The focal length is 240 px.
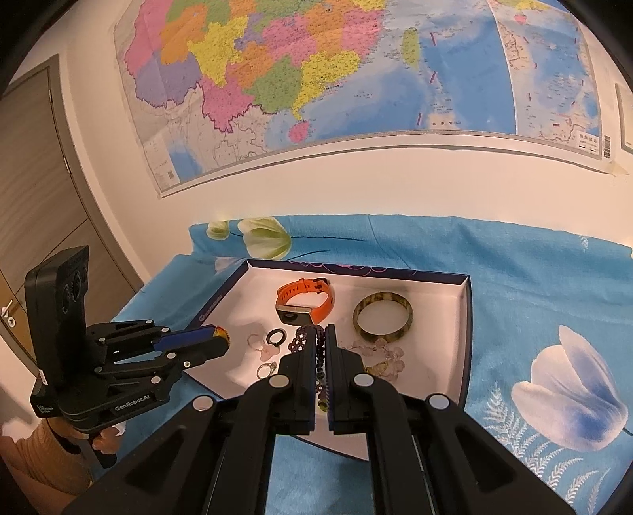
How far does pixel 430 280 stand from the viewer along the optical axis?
0.235m

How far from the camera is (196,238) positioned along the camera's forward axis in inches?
21.71

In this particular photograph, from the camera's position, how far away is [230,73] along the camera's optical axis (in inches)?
10.13

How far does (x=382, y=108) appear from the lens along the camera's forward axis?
0.227 metres

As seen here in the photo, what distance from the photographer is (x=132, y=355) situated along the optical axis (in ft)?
0.526

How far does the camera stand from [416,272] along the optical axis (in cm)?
23.8

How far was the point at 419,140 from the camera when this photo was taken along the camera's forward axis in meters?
0.233

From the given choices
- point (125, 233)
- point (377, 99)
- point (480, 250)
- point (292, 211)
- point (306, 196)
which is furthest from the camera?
point (125, 233)

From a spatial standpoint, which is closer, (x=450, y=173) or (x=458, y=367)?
(x=458, y=367)

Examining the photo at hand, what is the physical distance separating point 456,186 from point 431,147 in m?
0.057

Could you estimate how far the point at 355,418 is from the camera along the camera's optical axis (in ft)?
0.217

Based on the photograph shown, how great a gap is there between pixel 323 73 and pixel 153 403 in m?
0.359

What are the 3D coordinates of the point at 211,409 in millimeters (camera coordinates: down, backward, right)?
(42, -62, -33)

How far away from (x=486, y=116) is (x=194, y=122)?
46.6 centimetres

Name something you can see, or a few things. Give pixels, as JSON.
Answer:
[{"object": "strand", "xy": [320, 341]}]

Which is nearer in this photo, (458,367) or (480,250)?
(458,367)

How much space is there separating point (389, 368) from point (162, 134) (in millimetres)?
621

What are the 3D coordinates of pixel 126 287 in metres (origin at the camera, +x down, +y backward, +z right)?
(0.077, -1.061, -1.083)
